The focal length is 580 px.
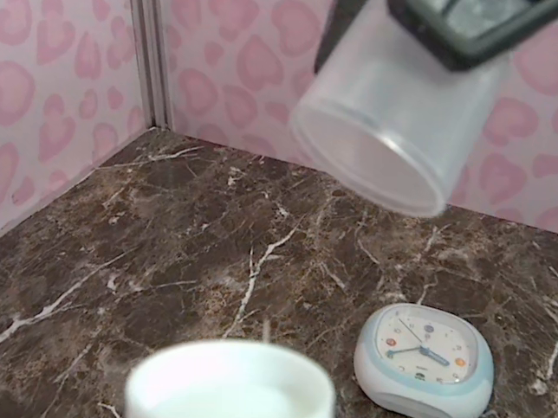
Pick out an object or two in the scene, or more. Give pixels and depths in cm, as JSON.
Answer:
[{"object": "white-and-blue clock", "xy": [424, 365], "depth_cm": 46.8}]

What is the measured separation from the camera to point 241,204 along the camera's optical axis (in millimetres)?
705

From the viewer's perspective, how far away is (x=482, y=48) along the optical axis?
81 mm

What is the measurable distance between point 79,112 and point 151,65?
14.3 cm

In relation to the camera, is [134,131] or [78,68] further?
[134,131]

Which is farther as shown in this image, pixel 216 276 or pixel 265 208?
pixel 265 208

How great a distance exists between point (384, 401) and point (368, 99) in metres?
0.417

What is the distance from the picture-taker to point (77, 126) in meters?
0.769

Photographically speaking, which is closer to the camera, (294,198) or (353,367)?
(353,367)

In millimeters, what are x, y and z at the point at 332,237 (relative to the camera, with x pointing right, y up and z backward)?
(55, -28, -657)

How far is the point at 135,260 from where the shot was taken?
2.034ft

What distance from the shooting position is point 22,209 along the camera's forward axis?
71.8 cm

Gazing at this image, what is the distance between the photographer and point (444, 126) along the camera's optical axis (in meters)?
0.089

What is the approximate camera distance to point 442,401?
45.3 centimetres

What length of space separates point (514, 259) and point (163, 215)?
38.6 cm

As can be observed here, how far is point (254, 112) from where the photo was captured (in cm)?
85.1

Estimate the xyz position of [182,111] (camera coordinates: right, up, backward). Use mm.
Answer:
(-158, 147, -910)

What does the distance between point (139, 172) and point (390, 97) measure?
2.317 ft
